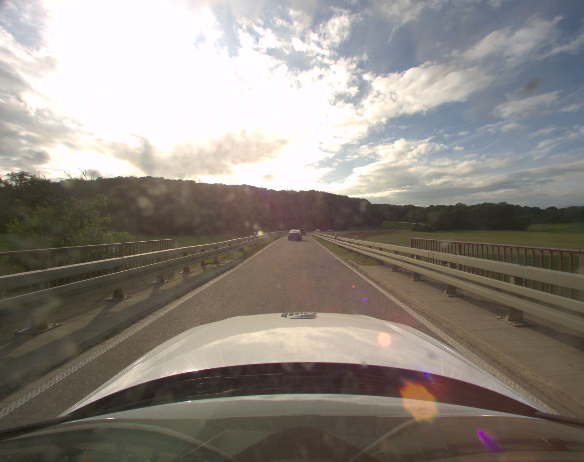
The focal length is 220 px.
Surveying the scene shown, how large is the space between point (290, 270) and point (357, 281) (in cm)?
248

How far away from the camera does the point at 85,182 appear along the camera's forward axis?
1259 cm

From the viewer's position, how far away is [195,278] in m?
6.09

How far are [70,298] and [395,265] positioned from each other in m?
7.70

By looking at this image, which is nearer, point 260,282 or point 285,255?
point 260,282

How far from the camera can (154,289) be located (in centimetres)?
501

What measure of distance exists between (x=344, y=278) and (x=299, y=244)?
42.6 feet

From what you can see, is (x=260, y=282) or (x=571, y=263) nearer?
(x=260, y=282)

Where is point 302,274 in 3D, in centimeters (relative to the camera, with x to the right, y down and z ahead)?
(19, 144, 708)

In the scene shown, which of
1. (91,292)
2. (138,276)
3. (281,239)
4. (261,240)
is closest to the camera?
(91,292)

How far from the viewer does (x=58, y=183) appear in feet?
38.0

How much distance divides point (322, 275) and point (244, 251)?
678 centimetres

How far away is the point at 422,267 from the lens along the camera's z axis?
4986mm

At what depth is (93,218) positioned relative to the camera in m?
13.8

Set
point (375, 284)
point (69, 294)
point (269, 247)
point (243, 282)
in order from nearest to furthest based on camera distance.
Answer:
point (69, 294), point (375, 284), point (243, 282), point (269, 247)

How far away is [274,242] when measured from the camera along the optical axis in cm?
2176

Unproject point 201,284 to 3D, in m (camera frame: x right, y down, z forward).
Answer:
(-2.50, 1.43, 5.79)

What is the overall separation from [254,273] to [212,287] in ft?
6.19

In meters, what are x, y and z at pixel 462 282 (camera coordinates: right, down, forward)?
(2.85, 0.88, 3.74)

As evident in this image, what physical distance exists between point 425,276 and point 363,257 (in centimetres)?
433

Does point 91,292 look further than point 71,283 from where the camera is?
Yes

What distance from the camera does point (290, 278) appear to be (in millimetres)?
6468

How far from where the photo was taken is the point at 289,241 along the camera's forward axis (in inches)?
938
